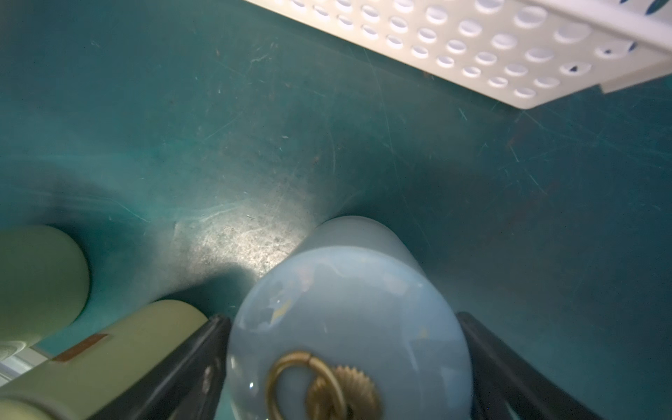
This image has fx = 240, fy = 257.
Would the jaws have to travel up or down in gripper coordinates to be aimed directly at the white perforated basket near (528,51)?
up

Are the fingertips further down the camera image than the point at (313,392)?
no

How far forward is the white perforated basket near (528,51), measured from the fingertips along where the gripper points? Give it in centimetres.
6.2 cm

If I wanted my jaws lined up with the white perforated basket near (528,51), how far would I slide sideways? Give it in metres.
0.087 m to the right

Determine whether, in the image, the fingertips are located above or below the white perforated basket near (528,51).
below

